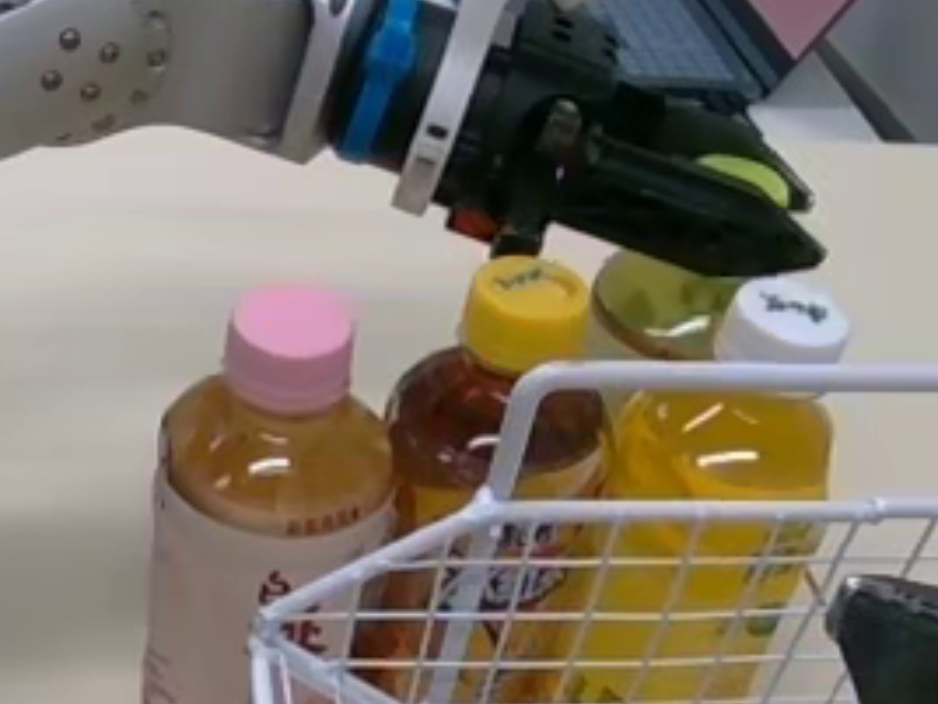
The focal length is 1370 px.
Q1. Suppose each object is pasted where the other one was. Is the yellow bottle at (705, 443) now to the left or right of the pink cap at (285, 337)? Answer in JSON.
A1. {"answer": "left"}

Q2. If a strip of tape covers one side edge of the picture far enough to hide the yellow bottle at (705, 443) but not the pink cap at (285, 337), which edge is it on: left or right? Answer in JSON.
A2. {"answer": "right"}

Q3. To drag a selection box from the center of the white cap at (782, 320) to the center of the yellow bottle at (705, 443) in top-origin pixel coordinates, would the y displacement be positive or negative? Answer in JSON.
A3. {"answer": "positive"}

